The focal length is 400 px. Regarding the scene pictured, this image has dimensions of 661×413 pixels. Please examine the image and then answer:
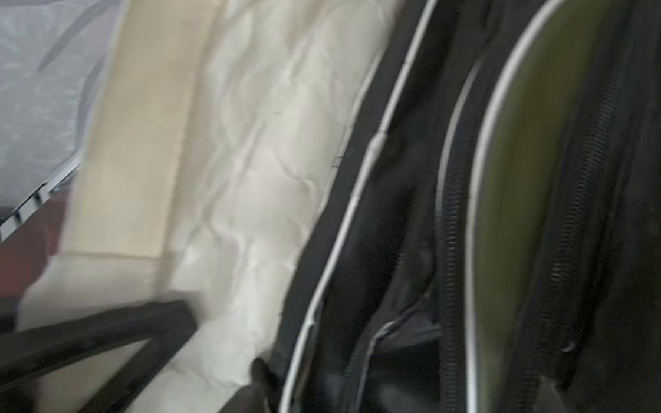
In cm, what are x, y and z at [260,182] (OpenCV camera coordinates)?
(-2.7, -1.0, 17.0)

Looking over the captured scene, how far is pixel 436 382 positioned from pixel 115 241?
4.91 inches

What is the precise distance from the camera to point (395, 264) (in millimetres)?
163

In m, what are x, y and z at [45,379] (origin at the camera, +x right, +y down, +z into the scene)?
(-0.092, 0.053, 0.154)

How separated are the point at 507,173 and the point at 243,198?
0.103m

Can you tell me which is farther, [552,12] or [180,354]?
[180,354]

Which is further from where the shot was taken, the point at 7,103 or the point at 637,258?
the point at 7,103

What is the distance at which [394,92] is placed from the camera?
174 mm

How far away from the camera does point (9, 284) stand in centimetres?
46.5

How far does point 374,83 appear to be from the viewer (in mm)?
179

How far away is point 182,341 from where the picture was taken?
170 mm

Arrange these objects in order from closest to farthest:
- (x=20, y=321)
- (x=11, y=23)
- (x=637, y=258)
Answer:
(x=637, y=258)
(x=20, y=321)
(x=11, y=23)

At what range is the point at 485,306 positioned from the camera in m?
0.130

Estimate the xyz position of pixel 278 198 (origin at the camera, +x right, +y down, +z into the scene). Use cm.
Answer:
(-2.0, -0.4, 17.3)

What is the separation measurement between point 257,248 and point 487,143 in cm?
10.1

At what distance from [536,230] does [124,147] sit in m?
0.149

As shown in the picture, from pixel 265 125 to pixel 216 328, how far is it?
0.259 ft

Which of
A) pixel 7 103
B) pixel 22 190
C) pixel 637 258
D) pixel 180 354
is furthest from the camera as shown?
pixel 22 190

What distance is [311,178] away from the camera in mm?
174

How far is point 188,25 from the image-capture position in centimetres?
15.4

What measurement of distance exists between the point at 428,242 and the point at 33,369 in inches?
5.12

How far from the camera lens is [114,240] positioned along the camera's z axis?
154mm

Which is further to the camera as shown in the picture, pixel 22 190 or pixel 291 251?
pixel 22 190
